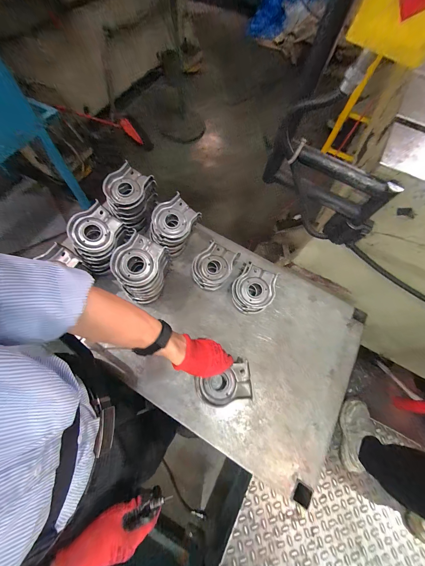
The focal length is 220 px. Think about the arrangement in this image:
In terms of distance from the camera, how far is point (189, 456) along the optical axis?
1.09m

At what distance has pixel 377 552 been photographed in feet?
2.51

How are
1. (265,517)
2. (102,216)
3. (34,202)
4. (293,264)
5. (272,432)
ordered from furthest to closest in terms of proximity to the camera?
(34,202)
(265,517)
(293,264)
(102,216)
(272,432)

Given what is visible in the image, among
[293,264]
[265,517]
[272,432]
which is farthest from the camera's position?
[265,517]

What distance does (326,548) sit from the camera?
0.76 m

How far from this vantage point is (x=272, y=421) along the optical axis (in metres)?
0.52

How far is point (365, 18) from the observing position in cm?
18.4

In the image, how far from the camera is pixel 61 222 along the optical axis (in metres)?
1.40

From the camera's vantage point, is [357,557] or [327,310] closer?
[327,310]

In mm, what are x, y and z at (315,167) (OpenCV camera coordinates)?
(172, -194, 362)

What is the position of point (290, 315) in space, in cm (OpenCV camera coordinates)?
(22.2, 9.5, 62.1)

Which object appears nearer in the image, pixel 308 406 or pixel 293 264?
pixel 308 406

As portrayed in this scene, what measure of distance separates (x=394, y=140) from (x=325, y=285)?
0.43 meters

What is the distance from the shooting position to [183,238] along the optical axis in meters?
0.61

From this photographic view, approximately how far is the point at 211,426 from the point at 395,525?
0.92m

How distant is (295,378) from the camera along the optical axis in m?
0.56

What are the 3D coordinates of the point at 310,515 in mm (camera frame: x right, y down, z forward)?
(363, 861, 801)

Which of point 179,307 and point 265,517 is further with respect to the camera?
point 265,517

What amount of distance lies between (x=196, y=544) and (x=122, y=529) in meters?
0.93

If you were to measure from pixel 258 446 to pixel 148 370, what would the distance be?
310mm

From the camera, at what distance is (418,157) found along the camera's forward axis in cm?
36.0

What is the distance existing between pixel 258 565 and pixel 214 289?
0.97 m

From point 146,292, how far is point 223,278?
0.680ft
